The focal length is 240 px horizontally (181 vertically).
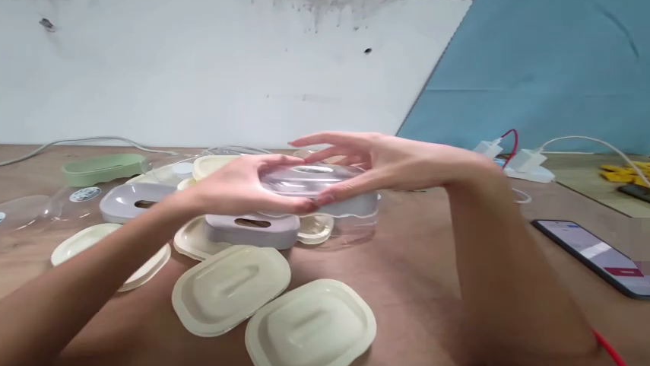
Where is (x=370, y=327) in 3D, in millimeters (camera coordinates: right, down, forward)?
(44, 200, 281)

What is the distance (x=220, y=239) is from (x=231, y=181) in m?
0.138

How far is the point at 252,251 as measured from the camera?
0.996 feet

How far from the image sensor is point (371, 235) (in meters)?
0.415

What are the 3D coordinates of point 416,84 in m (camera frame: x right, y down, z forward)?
(0.197, -0.292, 0.579)

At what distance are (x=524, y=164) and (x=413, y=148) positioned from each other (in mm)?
608

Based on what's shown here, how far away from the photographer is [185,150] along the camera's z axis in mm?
476

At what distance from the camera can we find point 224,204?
20.5 centimetres

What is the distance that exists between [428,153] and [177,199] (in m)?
0.218

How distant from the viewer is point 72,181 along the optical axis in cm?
33.5

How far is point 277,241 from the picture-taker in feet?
1.040

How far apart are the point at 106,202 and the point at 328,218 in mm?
331

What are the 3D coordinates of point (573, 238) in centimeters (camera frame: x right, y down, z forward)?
(40.6, 12.0, 50.9)

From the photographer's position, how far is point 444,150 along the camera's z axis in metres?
0.217

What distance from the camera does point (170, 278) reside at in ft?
0.913

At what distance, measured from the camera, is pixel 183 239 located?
1.028ft
